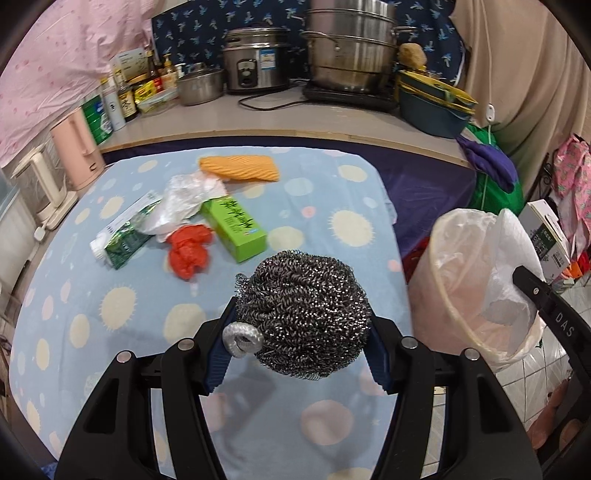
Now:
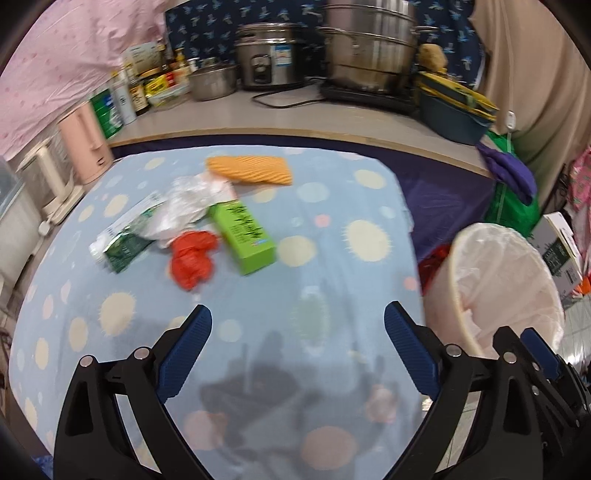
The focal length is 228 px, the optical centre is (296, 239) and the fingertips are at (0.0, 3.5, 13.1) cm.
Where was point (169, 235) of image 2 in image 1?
[167, 230]
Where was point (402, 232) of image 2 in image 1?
[384, 220]
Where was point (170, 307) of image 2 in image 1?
[169, 296]
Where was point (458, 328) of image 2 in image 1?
[445, 310]
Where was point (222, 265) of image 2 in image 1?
[217, 255]
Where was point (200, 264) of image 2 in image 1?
[197, 254]
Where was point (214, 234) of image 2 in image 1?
[209, 227]
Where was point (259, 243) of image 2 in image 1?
[251, 233]
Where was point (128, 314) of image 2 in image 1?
[129, 307]
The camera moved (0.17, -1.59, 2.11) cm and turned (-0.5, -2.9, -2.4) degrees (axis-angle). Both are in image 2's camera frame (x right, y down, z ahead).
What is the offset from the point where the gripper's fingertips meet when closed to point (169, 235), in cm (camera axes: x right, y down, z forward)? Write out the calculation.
In image 1: (167, 230)
Lens distortion: too large to triangulate
Depth by eye ~ 23.5 cm
Right of the camera ~ -14.7 cm
Down from the camera ~ -0.5 cm
Offset = (right, down, depth) - fingertips = (-14.7, -0.5, 23.5) - (0.0, 3.5, 13.1) = (-14.7, -4.0, 10.4) cm
Would the fingertips close on that exact spot? no
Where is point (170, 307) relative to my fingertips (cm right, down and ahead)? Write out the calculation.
In image 1: (169, 296)
Lens distortion: too large to triangulate
Depth by eye ~ 21.4 cm
Right of the camera ~ -13.8 cm
Down from the camera ~ 7.4 cm
Offset = (right, down, depth) - fingertips = (-13.8, 7.4, 21.4) - (0.0, 3.5, 13.1) = (-13.8, 3.9, 8.3) cm
Would the fingertips close on that exact spot? no
